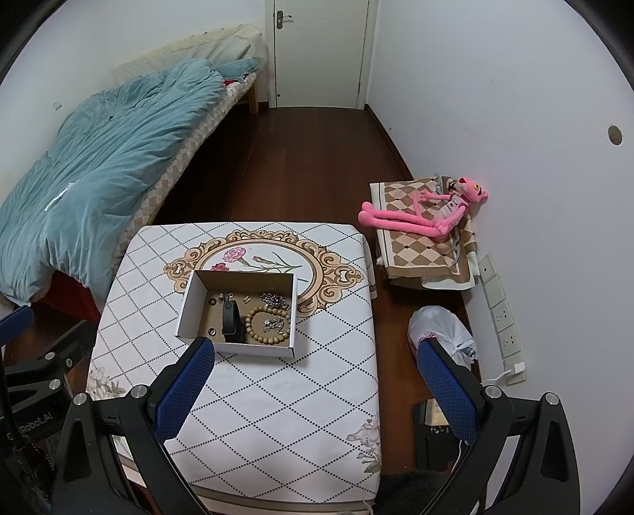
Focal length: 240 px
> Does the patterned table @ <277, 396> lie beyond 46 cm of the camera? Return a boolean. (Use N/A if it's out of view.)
False
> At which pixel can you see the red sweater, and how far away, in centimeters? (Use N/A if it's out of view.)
N/A
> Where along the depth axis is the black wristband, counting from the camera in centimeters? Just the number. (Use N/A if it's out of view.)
35.4
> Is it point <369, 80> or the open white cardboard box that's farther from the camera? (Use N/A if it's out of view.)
point <369, 80>
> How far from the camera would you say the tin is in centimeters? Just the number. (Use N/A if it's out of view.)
N/A
